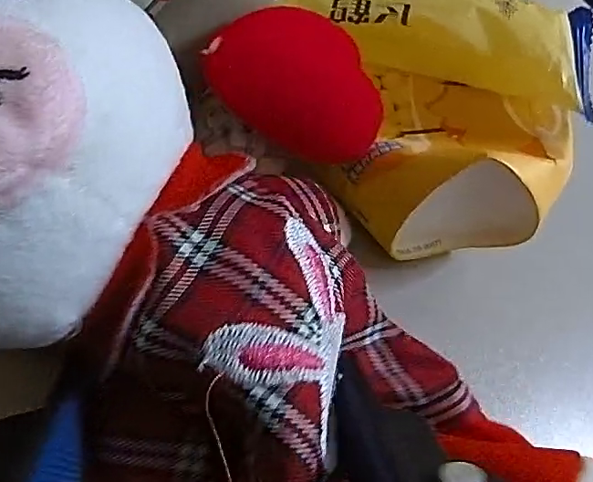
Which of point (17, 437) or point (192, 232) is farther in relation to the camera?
point (192, 232)

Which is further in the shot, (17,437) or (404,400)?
(404,400)

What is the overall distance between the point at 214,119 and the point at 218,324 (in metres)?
0.07

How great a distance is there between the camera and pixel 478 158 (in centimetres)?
13.9

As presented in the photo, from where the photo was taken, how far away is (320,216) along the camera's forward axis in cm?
11.7

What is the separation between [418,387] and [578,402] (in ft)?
0.29

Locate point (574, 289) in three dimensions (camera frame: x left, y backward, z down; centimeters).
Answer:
(-10.8, -19.8, 1.8)

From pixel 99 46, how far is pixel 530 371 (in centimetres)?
15.6

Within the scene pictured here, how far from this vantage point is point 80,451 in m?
0.09

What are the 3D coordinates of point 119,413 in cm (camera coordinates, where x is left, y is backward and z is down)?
(3.3, -9.8, 3.3)

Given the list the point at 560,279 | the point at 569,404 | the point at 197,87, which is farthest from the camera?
the point at 560,279

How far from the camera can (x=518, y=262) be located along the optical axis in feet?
0.64

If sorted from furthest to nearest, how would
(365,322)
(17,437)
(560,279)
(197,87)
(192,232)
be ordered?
(560,279)
(197,87)
(365,322)
(192,232)
(17,437)

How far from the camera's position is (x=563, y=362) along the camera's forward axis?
0.18m

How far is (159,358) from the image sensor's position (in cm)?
9.4

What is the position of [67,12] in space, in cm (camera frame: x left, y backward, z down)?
(4.2, -9.4, -4.4)

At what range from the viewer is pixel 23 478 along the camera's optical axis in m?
0.07

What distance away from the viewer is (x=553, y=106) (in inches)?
6.19

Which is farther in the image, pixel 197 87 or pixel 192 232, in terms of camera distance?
pixel 197 87

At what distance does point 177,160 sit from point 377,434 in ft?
0.21

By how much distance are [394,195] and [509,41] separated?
0.203 ft

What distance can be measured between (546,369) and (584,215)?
85mm

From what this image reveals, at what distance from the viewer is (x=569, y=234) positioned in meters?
0.21
